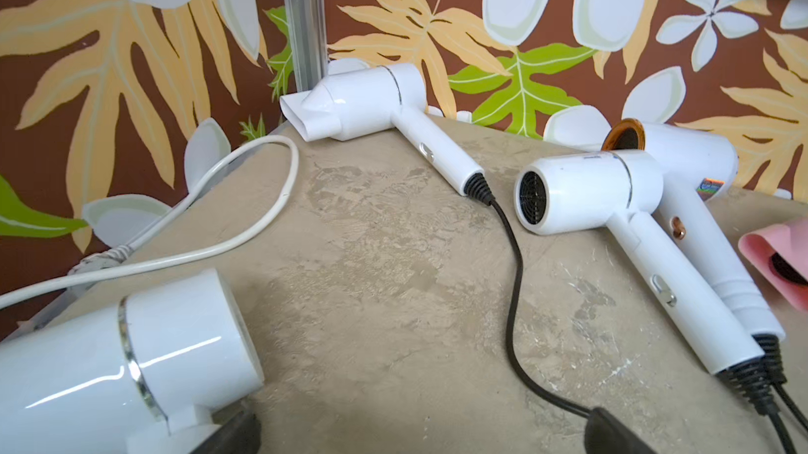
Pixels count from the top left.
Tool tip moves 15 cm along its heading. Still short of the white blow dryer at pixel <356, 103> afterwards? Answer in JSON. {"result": true}
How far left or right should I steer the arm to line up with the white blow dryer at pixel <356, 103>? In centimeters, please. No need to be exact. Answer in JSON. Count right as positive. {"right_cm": -7}
